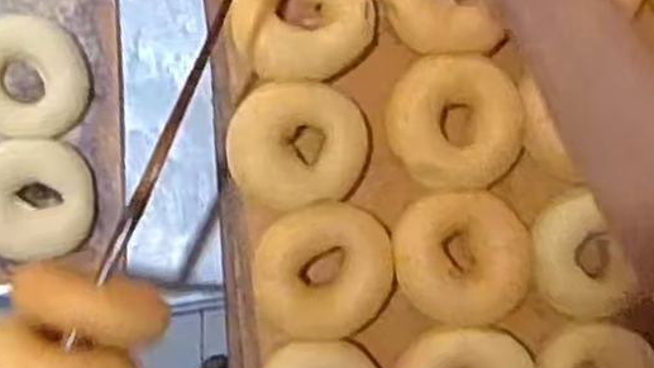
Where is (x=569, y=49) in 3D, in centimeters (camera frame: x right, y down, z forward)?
(11.6, -6.4, 45.6)

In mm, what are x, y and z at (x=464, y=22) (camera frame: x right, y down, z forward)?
(87, -102, 605)

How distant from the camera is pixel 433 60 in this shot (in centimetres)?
61.3

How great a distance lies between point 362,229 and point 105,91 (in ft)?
0.678

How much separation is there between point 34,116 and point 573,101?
0.365m

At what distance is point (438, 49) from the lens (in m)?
0.614

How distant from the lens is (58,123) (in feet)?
2.091

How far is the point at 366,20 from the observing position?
610mm

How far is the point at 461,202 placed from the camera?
2.012 feet

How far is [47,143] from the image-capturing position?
63.7 cm

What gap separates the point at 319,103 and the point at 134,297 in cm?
17.9

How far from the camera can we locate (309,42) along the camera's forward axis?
0.601 metres

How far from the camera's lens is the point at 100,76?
65.1cm

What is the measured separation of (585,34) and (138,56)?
0.333m

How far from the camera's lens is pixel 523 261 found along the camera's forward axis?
2.035 feet

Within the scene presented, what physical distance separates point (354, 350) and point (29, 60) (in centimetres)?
29.7

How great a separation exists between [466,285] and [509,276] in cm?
3.2

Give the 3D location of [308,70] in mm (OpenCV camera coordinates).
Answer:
(-13, -72, 602)
